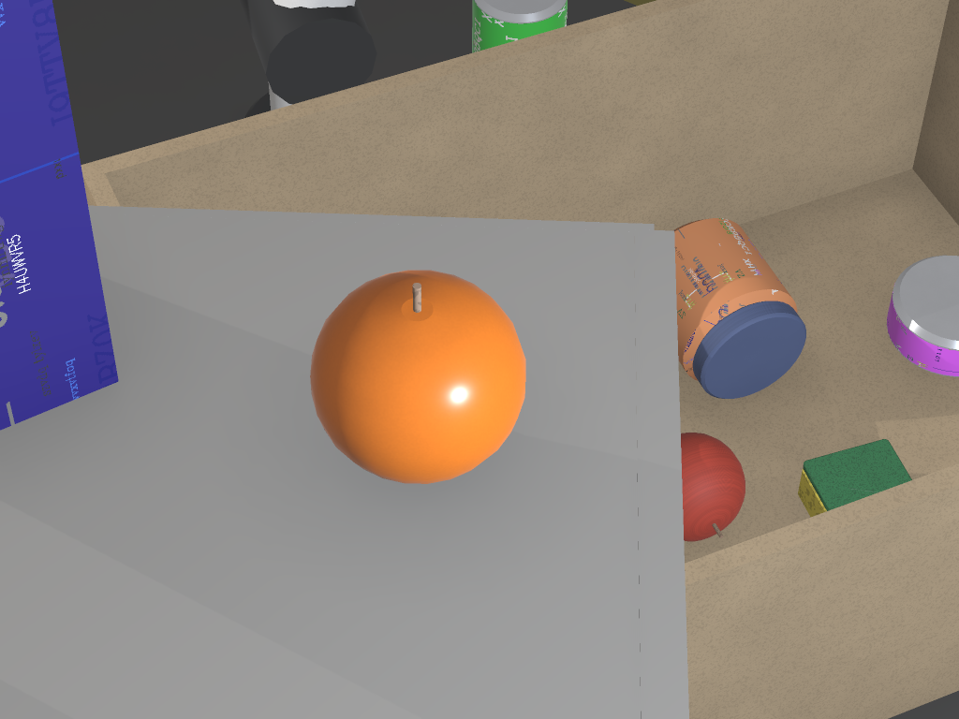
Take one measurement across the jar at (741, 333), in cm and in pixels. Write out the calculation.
Physical size ≈ 11.2 cm
Edge pixels: (736, 224), (744, 396)
Apparent size = sqrt((744 - 736)^2 + (396 - 224)^2) = 172 px
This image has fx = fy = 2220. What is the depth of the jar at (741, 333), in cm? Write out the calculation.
Distance from the camera = focal length * physical size / apparent size = 2220 * 11.2 / 172 = 144.6 cm
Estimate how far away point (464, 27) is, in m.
1.690
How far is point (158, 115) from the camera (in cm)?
162.2
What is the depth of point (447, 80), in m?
1.329
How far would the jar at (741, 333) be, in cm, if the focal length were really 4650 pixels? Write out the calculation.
Distance from the camera = focal length * physical size / apparent size = 4650 * 11.2 / 172 = 302.8 cm
